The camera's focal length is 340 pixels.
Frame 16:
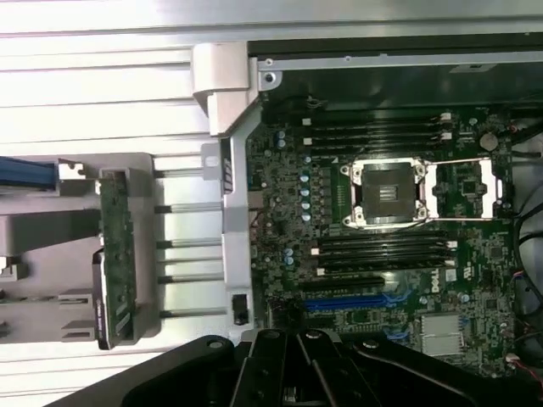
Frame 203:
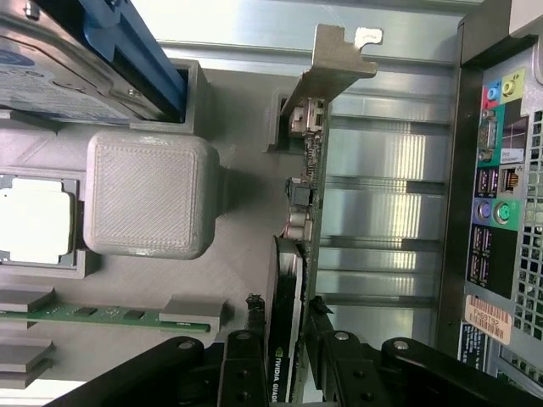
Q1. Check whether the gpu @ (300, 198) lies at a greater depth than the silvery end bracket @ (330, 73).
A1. Yes.

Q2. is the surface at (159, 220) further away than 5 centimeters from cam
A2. Yes.

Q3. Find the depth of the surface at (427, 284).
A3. 22.9 centimeters.

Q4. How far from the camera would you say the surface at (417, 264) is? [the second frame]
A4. 22.8 centimeters.

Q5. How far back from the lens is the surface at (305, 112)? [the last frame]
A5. 14.4 centimeters.

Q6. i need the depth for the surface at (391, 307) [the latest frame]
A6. 23.0 centimeters.

